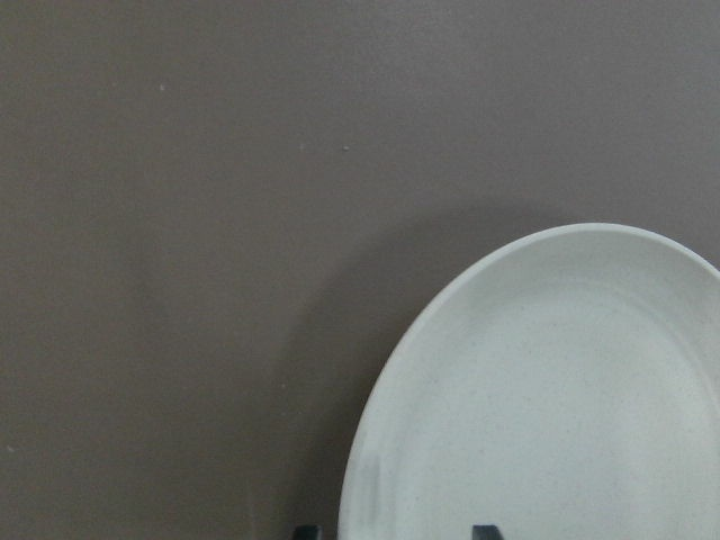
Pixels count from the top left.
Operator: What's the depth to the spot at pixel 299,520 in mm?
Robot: 173 mm
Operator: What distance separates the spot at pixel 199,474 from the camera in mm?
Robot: 164 mm
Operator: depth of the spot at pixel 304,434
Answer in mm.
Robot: 176 mm
